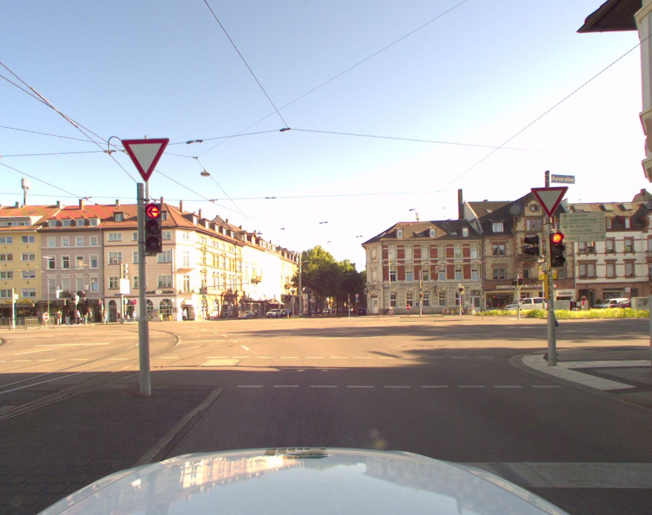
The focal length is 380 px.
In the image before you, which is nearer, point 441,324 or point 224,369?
point 224,369

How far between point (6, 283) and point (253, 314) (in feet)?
127

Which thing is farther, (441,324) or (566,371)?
(441,324)

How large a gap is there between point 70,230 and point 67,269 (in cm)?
590

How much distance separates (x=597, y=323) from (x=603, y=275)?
4517 centimetres

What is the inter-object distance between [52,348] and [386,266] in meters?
49.6

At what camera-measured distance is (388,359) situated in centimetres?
1020

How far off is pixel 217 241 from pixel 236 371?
61.1 meters

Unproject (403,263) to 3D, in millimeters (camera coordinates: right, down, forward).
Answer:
(11487, 1050, 59038)

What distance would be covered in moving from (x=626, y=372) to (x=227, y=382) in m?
7.97

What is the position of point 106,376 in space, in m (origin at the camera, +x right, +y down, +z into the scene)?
(-4.71, 2.49, 7.46)

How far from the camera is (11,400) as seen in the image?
532 cm

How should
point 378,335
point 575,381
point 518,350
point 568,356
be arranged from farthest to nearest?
point 378,335 > point 518,350 > point 568,356 > point 575,381

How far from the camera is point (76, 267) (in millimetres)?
55351

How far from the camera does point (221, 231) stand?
235 feet

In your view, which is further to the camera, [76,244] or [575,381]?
[76,244]

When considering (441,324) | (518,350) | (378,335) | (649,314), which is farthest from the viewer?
(441,324)

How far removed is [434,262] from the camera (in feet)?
195

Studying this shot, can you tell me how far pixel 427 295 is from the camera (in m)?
59.2

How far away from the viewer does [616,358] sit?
32.1ft

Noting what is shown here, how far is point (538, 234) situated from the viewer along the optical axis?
9.61 meters

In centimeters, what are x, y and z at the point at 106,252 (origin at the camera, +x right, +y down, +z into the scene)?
(-3400, -81, 5579)

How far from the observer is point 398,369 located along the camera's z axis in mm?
8724
